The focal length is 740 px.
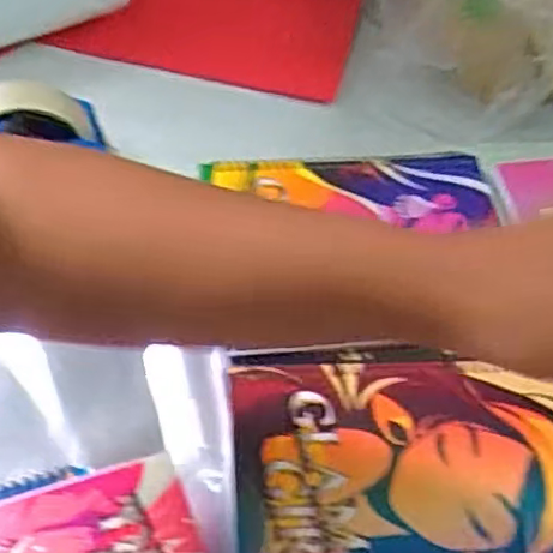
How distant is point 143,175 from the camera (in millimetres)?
287

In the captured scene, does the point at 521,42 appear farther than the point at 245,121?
No

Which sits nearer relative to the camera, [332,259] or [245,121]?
[332,259]

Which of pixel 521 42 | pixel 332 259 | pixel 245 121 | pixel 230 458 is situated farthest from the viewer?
pixel 245 121

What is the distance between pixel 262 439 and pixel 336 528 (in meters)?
0.061

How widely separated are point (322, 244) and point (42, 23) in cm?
50.6

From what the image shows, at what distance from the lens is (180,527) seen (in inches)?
14.94

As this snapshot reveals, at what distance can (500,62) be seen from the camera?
59.5cm

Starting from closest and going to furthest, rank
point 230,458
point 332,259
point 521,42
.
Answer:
point 332,259, point 230,458, point 521,42

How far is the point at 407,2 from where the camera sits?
651mm

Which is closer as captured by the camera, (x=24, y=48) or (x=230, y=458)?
(x=230, y=458)

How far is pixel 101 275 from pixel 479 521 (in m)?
0.230

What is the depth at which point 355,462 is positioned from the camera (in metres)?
0.384

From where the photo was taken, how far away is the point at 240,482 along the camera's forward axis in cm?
38.4

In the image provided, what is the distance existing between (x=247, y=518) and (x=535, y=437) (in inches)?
6.49

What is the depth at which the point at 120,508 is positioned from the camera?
1.249 feet

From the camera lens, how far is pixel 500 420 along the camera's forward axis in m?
0.408

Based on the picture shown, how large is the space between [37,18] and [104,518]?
0.458 meters

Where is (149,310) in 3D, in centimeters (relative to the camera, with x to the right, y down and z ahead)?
(-4.8, 1.3, 28.1)

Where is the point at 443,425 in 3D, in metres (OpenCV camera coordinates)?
(0.092, 0.082, 0.401)

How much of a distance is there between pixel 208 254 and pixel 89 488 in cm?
18.6

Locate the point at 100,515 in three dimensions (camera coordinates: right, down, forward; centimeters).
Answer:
(-9.3, 12.5, 37.7)

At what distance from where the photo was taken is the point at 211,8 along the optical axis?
34.79 inches
